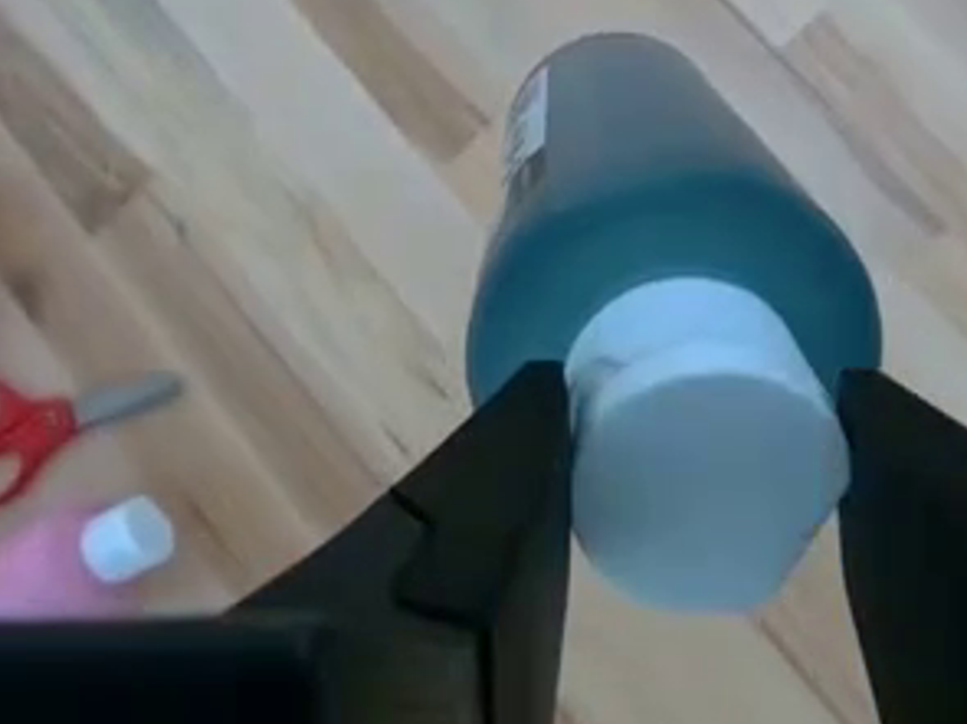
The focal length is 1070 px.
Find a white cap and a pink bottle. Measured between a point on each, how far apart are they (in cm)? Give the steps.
White cap: pixel (709, 434), depth ≈ 9.2 cm
Pink bottle: pixel (47, 571), depth ≈ 39.6 cm
Difference across the image ≈ 24.4 cm
Depth difference = 39.6 - 9.2 = 30.4 cm
Distance = sqrt(difference across the image^2 + depth difference^2) = sqrt(24.4^2 + 30.4^2) = 39.0 cm
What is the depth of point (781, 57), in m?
0.412
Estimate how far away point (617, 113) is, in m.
0.148
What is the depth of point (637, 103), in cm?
15.4
